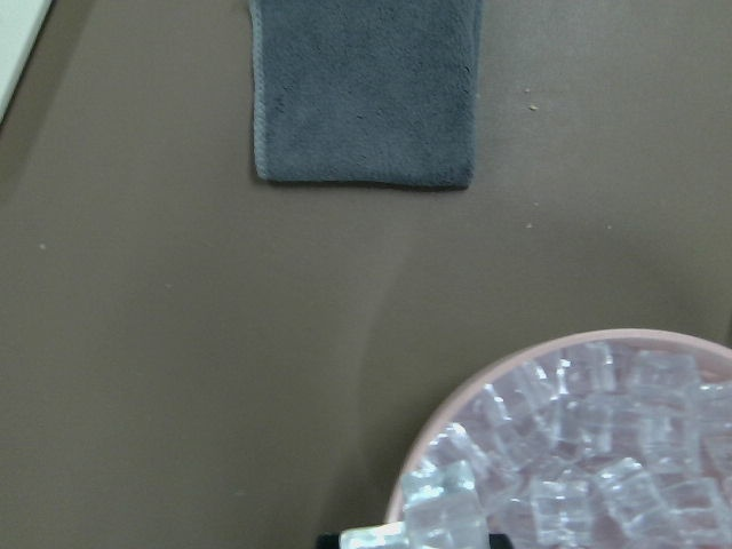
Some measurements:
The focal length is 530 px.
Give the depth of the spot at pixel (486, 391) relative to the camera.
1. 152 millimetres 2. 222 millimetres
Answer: 2
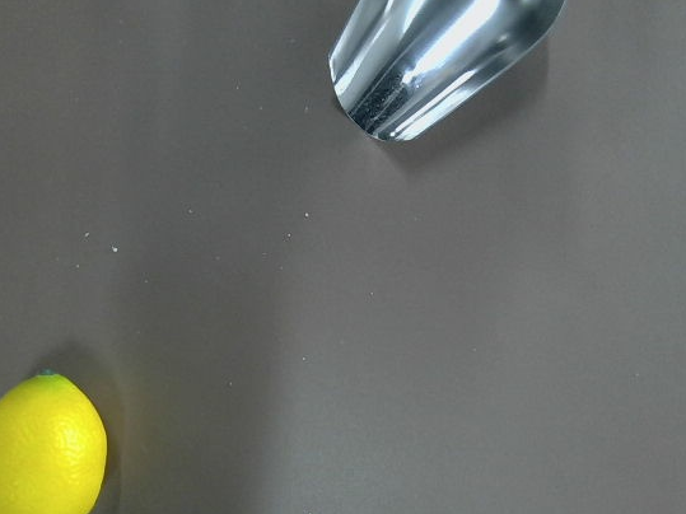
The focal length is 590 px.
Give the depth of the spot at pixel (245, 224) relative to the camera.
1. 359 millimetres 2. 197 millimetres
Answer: 1
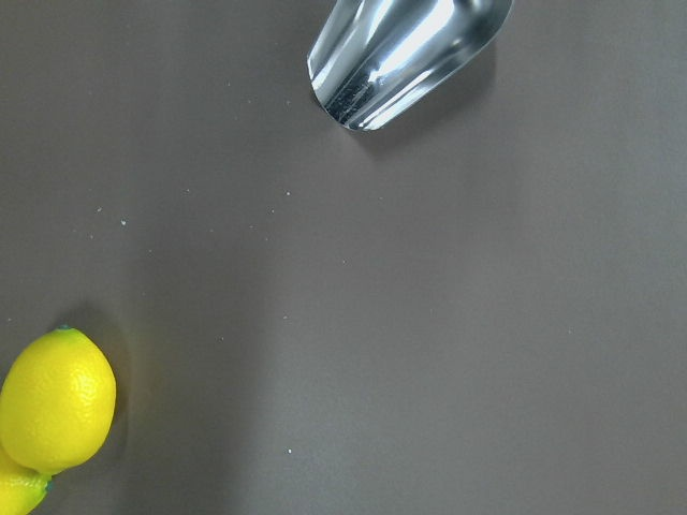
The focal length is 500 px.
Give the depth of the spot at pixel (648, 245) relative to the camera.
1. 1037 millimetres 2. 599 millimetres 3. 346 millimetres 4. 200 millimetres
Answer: 3
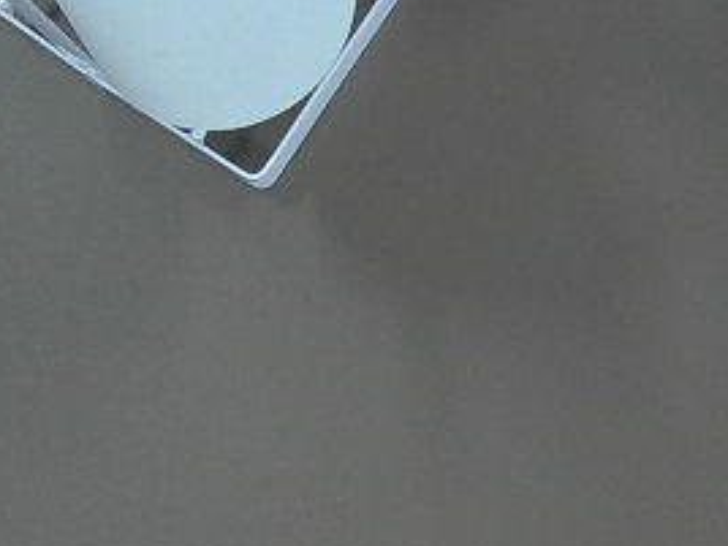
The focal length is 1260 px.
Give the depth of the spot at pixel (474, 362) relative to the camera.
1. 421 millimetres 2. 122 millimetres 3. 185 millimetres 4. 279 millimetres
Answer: 1
